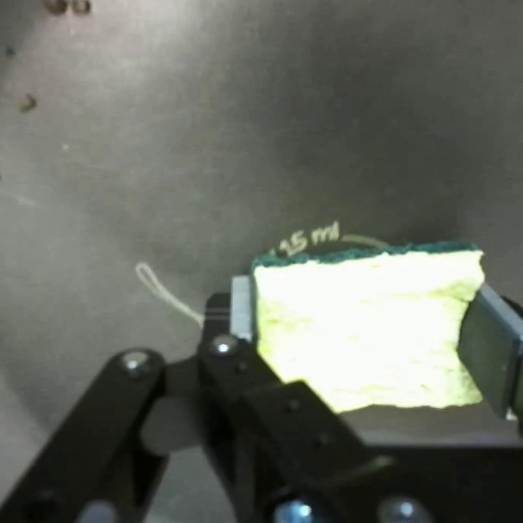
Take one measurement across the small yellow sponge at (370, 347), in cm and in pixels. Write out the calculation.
True span ≈ 4.4 cm
Endpoints: (367, 256), (373, 405)
Span in the image = √((373 - 367)² + (405 - 256)²) = 149 px
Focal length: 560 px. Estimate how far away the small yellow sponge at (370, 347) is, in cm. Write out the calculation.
Depth = focal length · true span / span in the image = 560 · 4.4 / 149 = 16.5 cm
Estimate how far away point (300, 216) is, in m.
0.164
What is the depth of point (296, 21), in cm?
14.0
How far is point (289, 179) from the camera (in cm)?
15.9
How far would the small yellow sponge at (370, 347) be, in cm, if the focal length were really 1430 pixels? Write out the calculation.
Depth = focal length · true span / span in the image = 1430 · 4.4 / 149 = 42.2 cm
